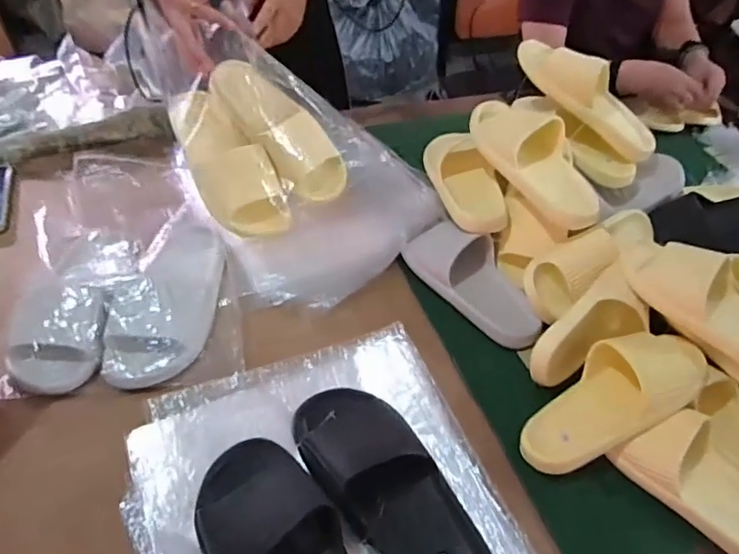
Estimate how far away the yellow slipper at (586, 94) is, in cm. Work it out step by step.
Edge pixels: (521, 41), (655, 148)
Physical size across the line of sight ≈ 26.8 cm
Size in the image = √((655 − 521)² + (148 − 41)²) = 171 px
Focal length ≈ 530 px
Depth = focal length × physical size ÷ size in the image = 530 × 26.8 ÷ 171 = 83.1 cm
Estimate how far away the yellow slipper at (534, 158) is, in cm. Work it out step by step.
Edge pixels: (482, 103), (599, 220)
Physical size across the line of sight ≈ 23.7 cm
Size in the image = √((599 − 482)² + (220 − 103)²) = 165 px
Depth = focal length × physical size ÷ size in the image = 530 × 23.7 ÷ 165 = 76.1 cm
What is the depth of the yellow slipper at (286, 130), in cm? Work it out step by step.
Edge pixels: (227, 60), (337, 197)
Physical size across the line of sight ≈ 26.6 cm
Size in the image = √((337 − 227)² + (197 − 60)²) = 176 px
Depth = focal length × physical size ÷ size in the image = 530 × 26.6 ÷ 176 = 80.1 cm
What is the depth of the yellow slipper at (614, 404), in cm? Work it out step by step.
Edge pixels: (520, 454), (699, 349)
Physical size across the line of sight ≈ 24.3 cm
Size in the image = √((699 − 520)² + (454 − 349)²) = 208 px
Depth = focal length × physical size ÷ size in the image = 530 × 24.3 ÷ 208 = 61.9 cm
